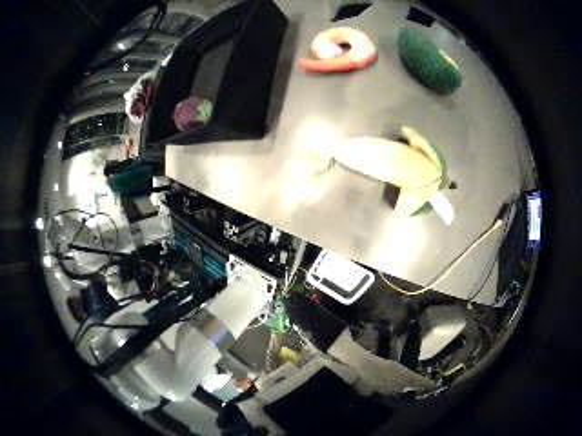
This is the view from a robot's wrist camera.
From the lens, the point at (242, 209) is about 13.5 inches away.
Looking at the point at (188, 220) and the point at (351, 277), the camera sits closer to the point at (188, 220).
For the point at (291, 135) versus the point at (186, 271), the deeper object is the point at (186, 271).
The segment joining the point at (291, 135) and the point at (351, 277) has a length of 38.0 inches.
The scene depth at the point at (233, 264) is 12.6 inches.
From the viewpoint of this photo, the point at (399, 128) is 6.5 inches away.
